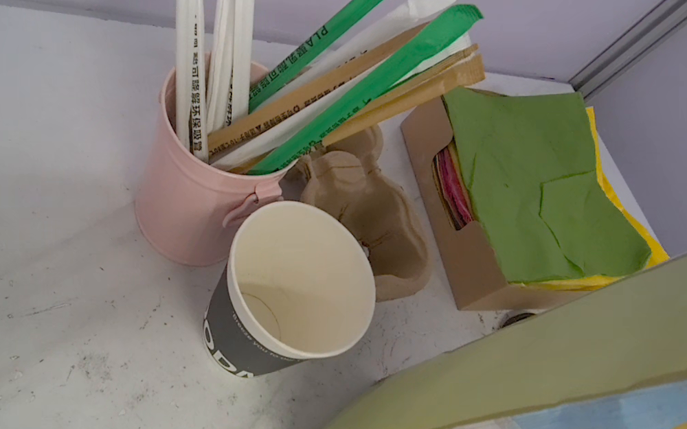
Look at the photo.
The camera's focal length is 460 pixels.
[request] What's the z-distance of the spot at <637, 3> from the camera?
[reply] 74.8 centimetres
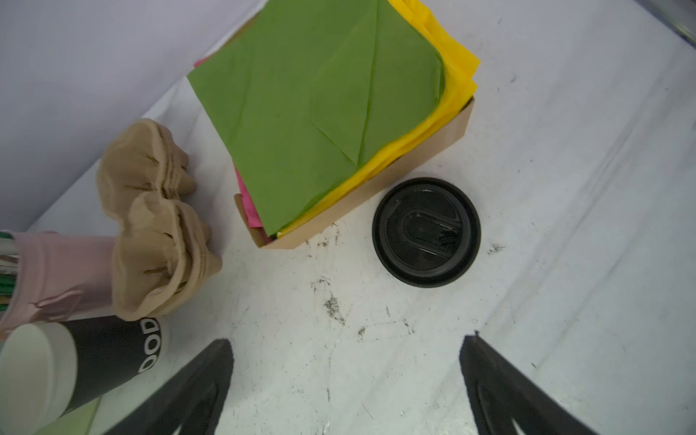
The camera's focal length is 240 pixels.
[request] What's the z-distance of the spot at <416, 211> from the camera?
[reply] 20.4 centimetres
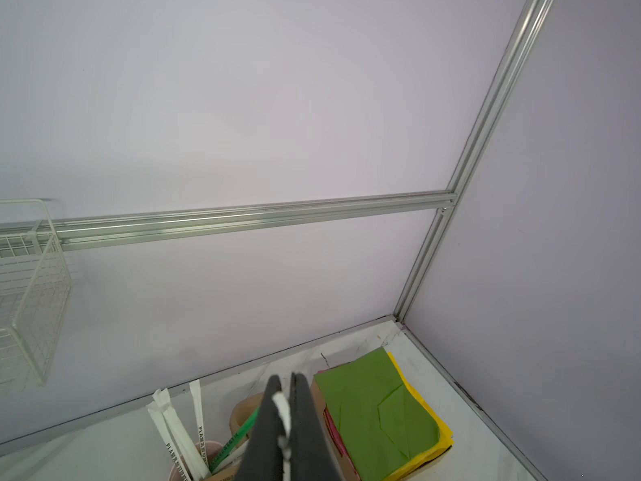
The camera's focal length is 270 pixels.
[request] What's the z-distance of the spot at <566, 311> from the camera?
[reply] 59.7 centimetres
